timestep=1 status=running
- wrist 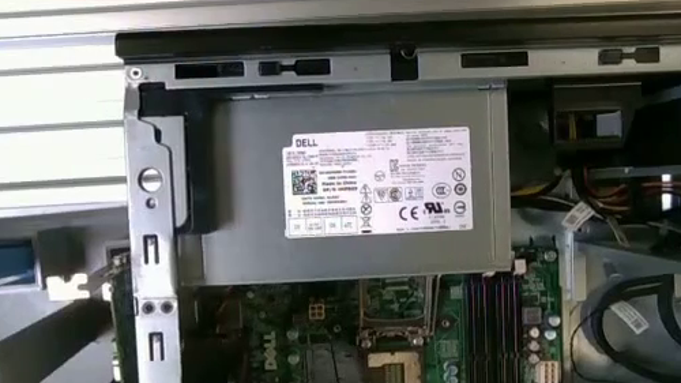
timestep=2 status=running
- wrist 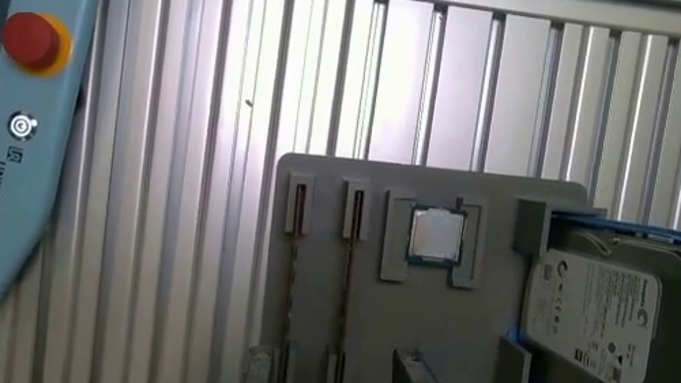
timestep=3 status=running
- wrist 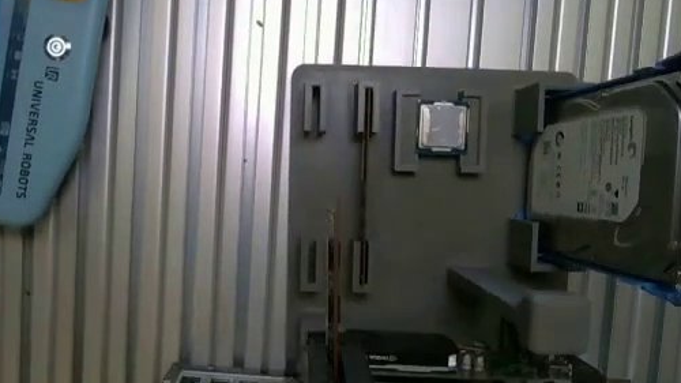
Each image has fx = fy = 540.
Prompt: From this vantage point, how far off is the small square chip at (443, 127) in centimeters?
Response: Around 37.3 cm

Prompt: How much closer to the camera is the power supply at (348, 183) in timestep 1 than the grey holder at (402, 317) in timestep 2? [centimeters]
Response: 13.6 cm

